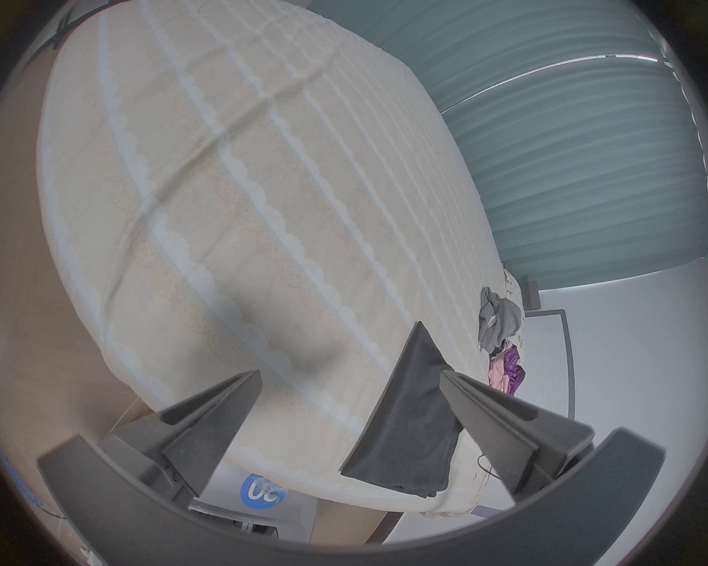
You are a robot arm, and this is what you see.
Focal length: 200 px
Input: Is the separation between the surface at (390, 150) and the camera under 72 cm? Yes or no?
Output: Yes
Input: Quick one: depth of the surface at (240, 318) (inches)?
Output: 5.0 in
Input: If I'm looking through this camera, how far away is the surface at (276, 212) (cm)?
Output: 15.7 cm
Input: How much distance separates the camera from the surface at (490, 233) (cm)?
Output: 103.1 cm
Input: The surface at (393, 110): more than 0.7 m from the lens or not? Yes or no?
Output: No
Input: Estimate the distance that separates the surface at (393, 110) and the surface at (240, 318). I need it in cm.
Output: 52.9 cm
